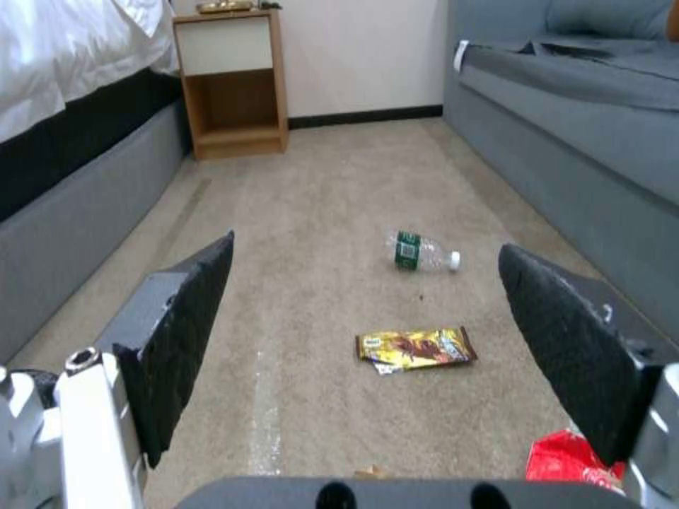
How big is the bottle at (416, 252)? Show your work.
Physical size ≈ 18.4 cm
Opposite edges: (387, 246), (460, 263)
Size in pixels = √((460 − 387)² + (263 − 246)²) = 75 px
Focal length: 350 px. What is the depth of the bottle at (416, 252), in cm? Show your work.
Depth = focal length × physical size ÷ size in pixels = 350 × 18.4 ÷ 75 = 85.9 cm
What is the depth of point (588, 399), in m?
0.087
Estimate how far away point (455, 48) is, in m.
1.534
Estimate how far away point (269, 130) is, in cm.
157.1
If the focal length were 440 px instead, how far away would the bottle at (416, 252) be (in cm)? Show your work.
Depth = focal length × physical size ÷ size in pixels = 440 × 18.4 ÷ 75 = 107.9 cm
